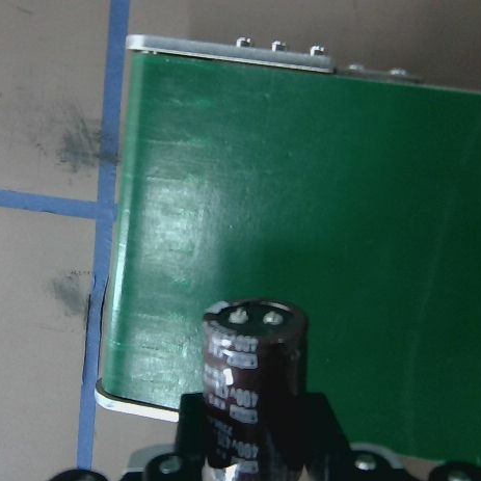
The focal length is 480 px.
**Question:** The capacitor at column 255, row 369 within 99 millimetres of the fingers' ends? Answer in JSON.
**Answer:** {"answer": true}

